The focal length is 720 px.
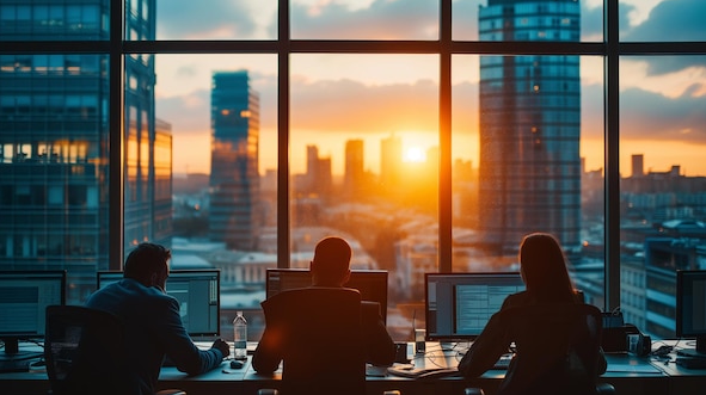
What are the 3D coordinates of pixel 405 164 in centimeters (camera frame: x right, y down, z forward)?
(35, -23, 487)

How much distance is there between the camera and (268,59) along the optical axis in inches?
191

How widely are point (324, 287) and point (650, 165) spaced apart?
2.87 metres

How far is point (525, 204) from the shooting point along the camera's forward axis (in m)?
4.91

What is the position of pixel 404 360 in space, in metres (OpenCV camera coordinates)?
(0.28, 0.90, 3.98)

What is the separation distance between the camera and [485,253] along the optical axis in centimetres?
488

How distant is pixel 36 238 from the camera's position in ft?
15.9

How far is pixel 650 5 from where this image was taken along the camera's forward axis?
194 inches

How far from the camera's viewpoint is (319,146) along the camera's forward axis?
4903mm

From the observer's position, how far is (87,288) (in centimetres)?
478

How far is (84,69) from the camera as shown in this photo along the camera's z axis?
486 centimetres

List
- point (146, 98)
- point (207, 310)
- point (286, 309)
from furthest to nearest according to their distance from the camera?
1. point (146, 98)
2. point (207, 310)
3. point (286, 309)

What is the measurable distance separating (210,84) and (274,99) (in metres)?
0.45

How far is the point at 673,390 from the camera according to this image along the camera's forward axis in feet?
12.5

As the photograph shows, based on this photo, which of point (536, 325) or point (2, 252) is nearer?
point (536, 325)

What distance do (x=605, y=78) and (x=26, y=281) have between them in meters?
3.87

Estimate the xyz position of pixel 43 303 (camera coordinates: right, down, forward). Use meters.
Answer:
(-1.75, 0.60, 4.07)

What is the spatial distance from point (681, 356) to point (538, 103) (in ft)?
6.04

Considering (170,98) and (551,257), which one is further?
(170,98)

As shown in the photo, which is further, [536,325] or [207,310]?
[207,310]

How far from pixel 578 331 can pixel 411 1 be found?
2722 millimetres

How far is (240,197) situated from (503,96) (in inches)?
75.0

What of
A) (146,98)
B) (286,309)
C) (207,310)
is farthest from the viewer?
(146,98)
